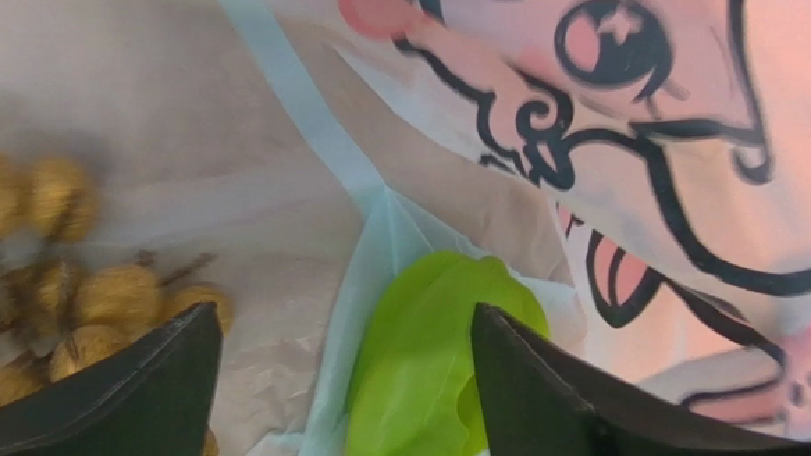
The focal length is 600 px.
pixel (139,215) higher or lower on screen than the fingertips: higher
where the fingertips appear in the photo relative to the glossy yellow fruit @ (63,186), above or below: below
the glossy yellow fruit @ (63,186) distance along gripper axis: 3.5 cm
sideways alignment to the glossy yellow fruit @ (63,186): left: 7.7 cm
